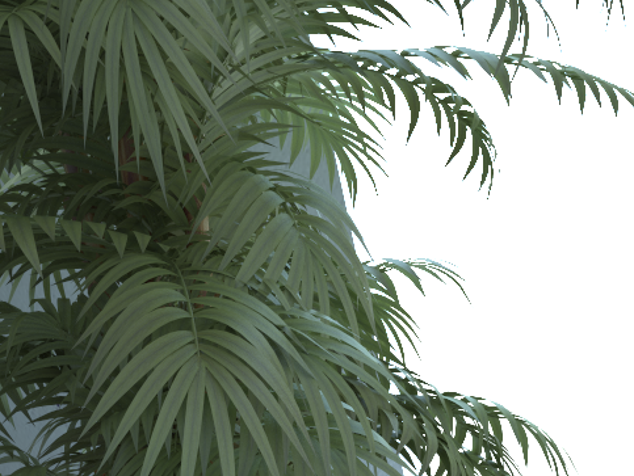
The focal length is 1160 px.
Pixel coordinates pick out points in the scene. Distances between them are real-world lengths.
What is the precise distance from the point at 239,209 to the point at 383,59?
41 centimetres

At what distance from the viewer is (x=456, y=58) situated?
1.23m

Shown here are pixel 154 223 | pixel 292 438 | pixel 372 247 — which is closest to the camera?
pixel 292 438

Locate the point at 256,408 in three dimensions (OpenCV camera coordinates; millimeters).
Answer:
(-41, 116, 786)

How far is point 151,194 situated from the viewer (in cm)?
107

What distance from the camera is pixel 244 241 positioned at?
3.03 feet

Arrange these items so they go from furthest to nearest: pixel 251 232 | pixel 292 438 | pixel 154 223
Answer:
1. pixel 154 223
2. pixel 251 232
3. pixel 292 438

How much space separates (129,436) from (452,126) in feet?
1.73

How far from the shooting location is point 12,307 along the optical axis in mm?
1221

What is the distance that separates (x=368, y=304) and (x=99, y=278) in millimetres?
336

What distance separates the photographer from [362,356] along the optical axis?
849 mm

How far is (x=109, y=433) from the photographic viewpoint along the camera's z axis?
0.95m

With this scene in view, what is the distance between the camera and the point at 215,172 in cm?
109

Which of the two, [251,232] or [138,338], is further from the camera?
[251,232]

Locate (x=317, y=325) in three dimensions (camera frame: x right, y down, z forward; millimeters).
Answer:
(0, 65, 864)

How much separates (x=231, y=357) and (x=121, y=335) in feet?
0.27

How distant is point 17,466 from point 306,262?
1914 mm

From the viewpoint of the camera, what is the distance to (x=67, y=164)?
48.4 inches

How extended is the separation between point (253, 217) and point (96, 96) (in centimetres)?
17

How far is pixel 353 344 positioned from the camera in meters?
0.86

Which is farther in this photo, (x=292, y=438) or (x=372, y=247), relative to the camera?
(x=372, y=247)

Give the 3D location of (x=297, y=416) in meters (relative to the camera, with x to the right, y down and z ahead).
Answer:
(-0.01, 0.12, 0.76)
